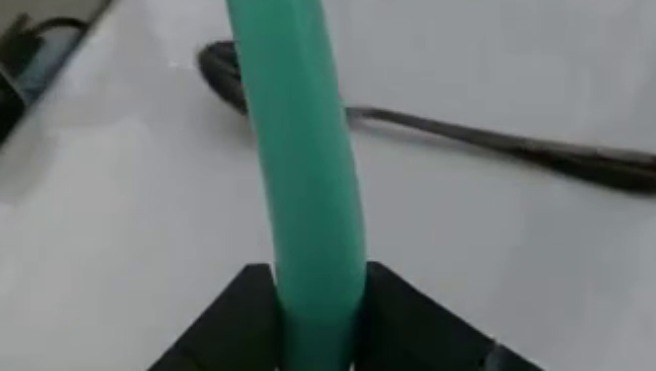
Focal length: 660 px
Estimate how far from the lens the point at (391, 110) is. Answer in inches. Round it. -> 12 in
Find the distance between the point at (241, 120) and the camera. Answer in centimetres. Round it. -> 32 cm
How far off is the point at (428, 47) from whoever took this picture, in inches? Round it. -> 13 in
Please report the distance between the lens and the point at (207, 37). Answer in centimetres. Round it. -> 36 cm
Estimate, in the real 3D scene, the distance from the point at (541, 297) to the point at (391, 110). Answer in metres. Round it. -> 0.11 m
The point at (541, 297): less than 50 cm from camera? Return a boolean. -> True
